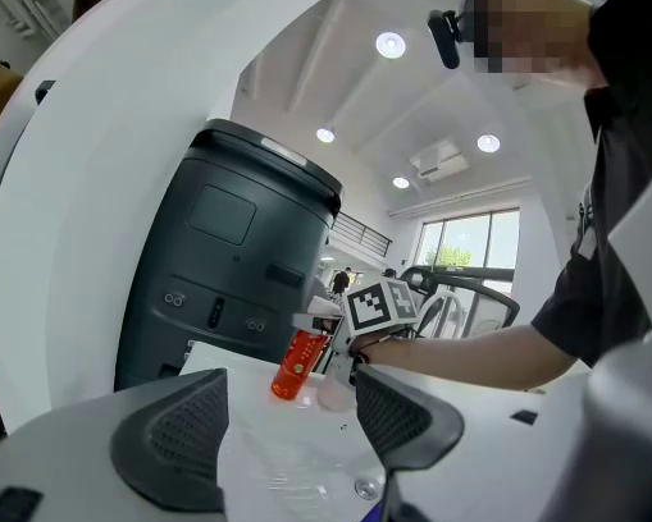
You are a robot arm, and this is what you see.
### Where in the image can you see a bottle?
<300, 362>

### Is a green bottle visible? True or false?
false

